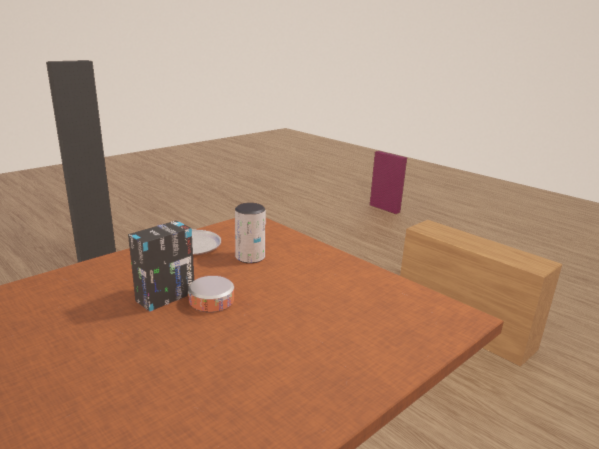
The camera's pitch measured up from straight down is 68 degrees.
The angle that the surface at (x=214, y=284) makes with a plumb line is 90 degrees.
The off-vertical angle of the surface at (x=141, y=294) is 0 degrees.
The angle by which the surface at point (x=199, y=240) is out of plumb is 90 degrees.
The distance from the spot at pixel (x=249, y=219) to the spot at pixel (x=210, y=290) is 20 cm.
